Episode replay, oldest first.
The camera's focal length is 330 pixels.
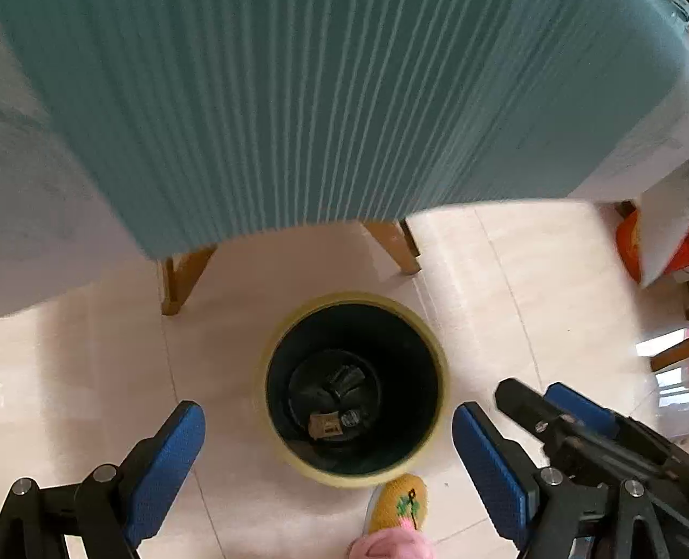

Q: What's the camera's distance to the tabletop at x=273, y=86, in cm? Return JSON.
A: {"result_cm": 7.2}
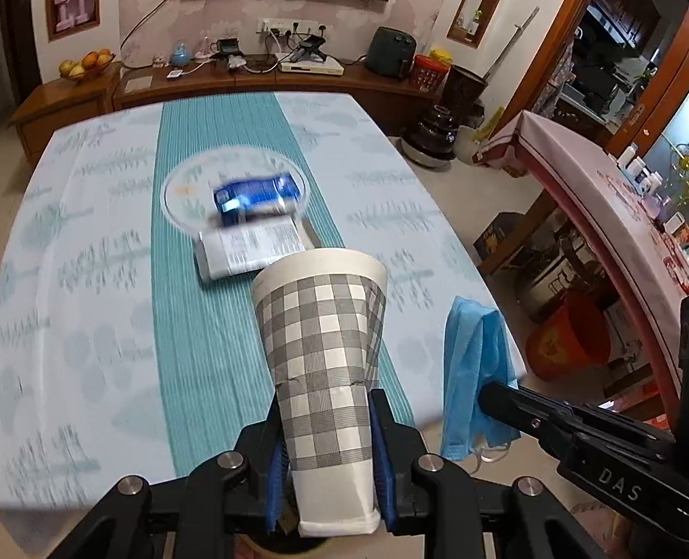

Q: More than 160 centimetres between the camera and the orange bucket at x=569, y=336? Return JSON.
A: {"result": false}
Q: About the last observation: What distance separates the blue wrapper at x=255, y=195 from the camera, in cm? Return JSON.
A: {"result_cm": 37.1}
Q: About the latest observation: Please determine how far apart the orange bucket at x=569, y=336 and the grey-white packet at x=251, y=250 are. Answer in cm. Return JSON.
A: {"result_cm": 116.2}
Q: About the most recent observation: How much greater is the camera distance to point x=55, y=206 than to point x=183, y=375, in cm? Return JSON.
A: {"result_cm": 6.5}
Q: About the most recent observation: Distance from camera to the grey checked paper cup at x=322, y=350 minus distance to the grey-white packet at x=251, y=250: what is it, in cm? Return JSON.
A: {"result_cm": -25.2}
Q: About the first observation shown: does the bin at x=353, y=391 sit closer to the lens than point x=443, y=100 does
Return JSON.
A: {"result": false}
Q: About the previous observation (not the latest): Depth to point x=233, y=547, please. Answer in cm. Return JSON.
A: {"result_cm": 45.4}
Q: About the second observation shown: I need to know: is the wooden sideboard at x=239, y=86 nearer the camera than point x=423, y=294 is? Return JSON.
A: {"result": false}
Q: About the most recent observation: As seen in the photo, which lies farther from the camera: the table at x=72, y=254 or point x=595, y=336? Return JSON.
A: {"result": "point x=595, y=336"}
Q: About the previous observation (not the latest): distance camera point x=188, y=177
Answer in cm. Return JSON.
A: {"result_cm": 9.1}
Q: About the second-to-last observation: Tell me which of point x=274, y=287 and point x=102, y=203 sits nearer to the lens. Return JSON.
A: {"result": "point x=102, y=203"}
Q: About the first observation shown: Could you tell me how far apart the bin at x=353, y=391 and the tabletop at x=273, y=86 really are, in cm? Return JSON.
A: {"result_cm": 54.4}
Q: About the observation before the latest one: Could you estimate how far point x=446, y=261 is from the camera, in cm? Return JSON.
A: {"result_cm": 72.4}
